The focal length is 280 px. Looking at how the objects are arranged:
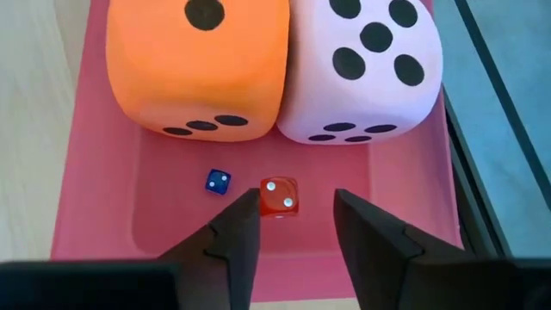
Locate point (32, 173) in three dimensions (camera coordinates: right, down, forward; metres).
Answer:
(-0.147, 0.011, 0.168)

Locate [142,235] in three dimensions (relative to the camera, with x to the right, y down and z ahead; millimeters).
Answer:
(-82, 51, 174)

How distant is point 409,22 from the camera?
14.3 cm

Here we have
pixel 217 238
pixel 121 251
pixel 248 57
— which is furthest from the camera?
pixel 121 251

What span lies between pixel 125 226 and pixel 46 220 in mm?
44

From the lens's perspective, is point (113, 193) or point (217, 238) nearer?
point (217, 238)

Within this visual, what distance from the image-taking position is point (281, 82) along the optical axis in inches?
4.90

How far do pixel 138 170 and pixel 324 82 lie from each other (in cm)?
13.0

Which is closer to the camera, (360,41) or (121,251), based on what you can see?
(360,41)

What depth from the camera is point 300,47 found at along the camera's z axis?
0.13m

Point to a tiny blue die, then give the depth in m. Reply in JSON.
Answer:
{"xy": [218, 180], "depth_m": 0.179}

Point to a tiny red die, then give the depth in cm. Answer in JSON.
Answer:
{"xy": [279, 197], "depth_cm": 10.3}

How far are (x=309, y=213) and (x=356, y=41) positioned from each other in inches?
4.60

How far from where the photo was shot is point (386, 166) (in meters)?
0.22

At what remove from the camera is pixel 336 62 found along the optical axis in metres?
0.13

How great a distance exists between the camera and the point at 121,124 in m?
0.18

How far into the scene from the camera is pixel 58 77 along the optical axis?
181mm

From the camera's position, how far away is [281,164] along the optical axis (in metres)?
0.20

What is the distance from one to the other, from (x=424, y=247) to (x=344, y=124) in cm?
8.9
